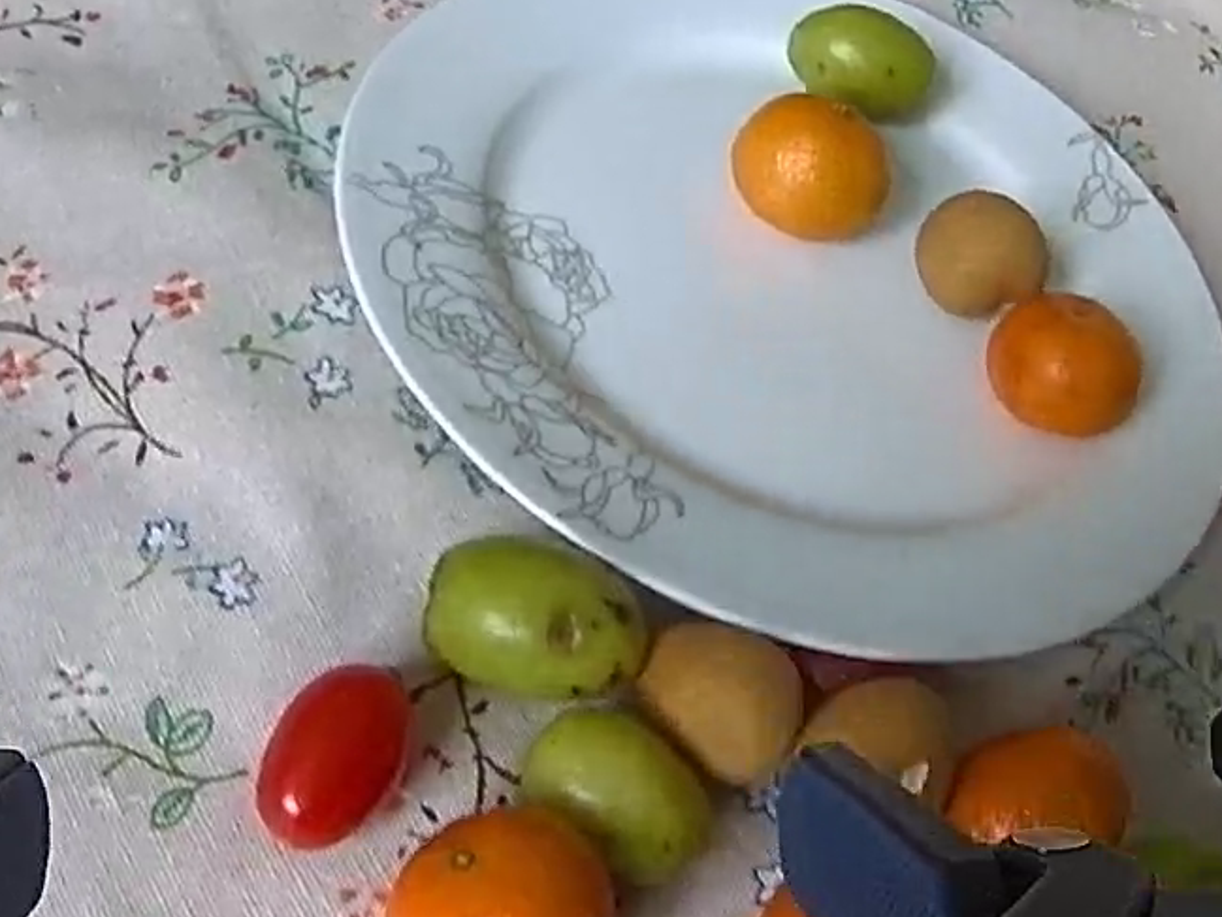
### How wide is the cherry tomato at (336, 748), so I know how far to open the claw? Tell me briefly.
About 2.1 centimetres, judging by the image.

### Check the length of the cherry tomato at (336, 748). Tell me briefly.
Roughly 3.0 centimetres at its longest.

### How far is the cherry tomato at (336, 748) away from the white plate at (733, 409)? Answer in a sentence.
It's about 10.9 centimetres.

### Out of the white plate and the cherry tomato at (336, 748), which one is the farther away? Answer in a sentence.
The white plate sits farther back.

